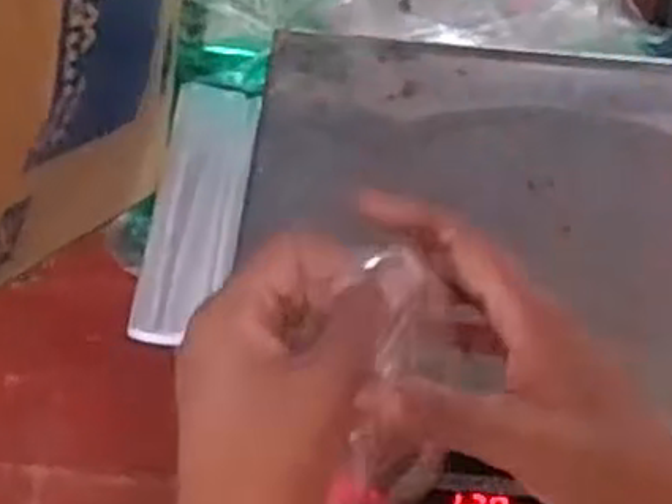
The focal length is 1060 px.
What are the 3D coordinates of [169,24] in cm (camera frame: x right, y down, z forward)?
(-10.3, -14.1, 65.6)

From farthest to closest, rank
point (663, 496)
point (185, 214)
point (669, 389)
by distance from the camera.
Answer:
point (185, 214) → point (669, 389) → point (663, 496)

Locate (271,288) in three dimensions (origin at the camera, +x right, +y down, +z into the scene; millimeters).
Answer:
(-23, 13, 374)

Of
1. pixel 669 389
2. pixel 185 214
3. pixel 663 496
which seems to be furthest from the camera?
pixel 185 214

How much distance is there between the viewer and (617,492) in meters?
0.346

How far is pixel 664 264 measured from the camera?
59.2 centimetres

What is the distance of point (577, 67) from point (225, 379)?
347 millimetres

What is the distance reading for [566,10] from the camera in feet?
2.342

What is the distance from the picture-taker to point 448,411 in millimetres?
353

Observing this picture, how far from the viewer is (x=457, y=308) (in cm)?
39.8

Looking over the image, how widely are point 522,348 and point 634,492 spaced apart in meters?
0.058

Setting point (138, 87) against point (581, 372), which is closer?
point (581, 372)

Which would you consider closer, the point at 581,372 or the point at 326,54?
the point at 581,372

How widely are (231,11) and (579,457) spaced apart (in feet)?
1.587

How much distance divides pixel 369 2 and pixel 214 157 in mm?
147

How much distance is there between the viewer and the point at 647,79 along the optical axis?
614mm

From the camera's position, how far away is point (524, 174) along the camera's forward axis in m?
0.618

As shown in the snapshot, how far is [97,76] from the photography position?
52.7cm

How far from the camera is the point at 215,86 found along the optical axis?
74.2cm

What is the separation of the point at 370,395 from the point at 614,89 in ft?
1.073

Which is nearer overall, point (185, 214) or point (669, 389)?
point (669, 389)

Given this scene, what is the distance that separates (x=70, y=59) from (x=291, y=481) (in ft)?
0.685

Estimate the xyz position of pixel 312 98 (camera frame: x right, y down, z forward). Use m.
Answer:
(-0.014, -0.089, 0.618)
